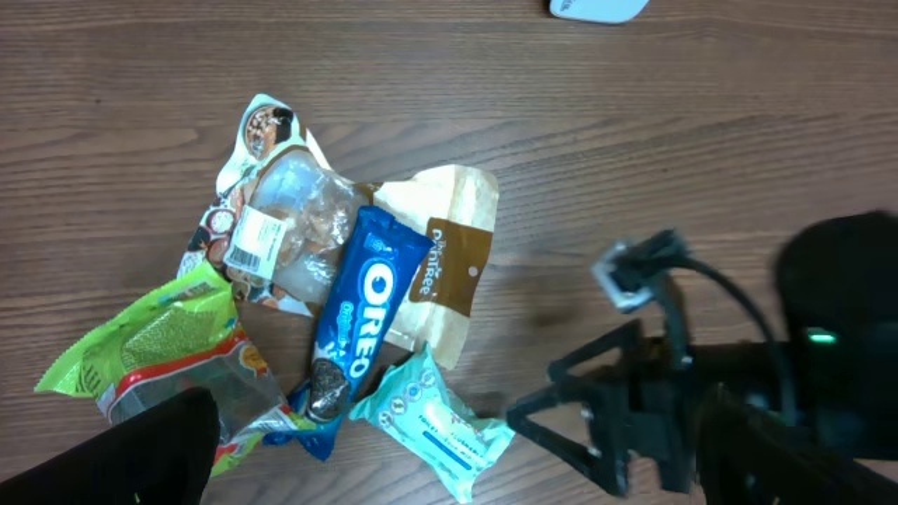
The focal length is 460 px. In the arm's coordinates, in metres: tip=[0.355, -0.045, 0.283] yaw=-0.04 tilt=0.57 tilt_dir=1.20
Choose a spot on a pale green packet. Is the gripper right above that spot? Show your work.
Pale green packet: at (459, 441)
Where the gripper would land: (382, 326)
Offset right in the image ≈ 0.061 m
Offset up in the image ≈ -0.089 m
Image right, in the arm's axes = (cos(yaw), sin(yaw)) = (cos(-0.04), sin(-0.04)) = (0.999, -0.040)
Image up, in the arm's axes = (-sin(yaw), cos(yaw)) = (0.040, 0.999)
Move = offset right × image right + offset up × image up = 0.061 × (0.999, -0.040) + (-0.089) × (0.040, 0.999) = (0.057, -0.091) m
Goal = tip + move = (0.355, -0.045) + (0.057, -0.091) = (0.412, -0.136) m
Distance to move = √(0.057² + (-0.091)²) = 0.107 m
Lined up (within 0.02 m)? 0.107 ≥ 0.02, so no
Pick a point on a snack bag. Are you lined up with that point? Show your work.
Snack bag: at (173, 345)
Where the gripper would land: (382, 326)
Offset right in the image ≈ -0.141 m
Offset up in the image ≈ -0.014 m
Image right, in the arm's axes = (cos(yaw), sin(yaw)) = (cos(-0.04), sin(-0.04)) = (0.999, -0.040)
Image up, in the arm's axes = (-sin(yaw), cos(yaw)) = (0.040, 0.999)
Move = offset right × image right + offset up × image up = -0.141 × (0.999, -0.040) + (-0.014) × (0.040, 0.999) = (-0.141, -0.008) m
Goal = tip + move = (0.355, -0.045) + (-0.141, -0.008) = (0.214, -0.053) m
Distance to move = √((-0.141)² + (-0.008)²) = 0.141 m
Lined up (within 0.02 m)? 0.141 ≥ 0.02, so no
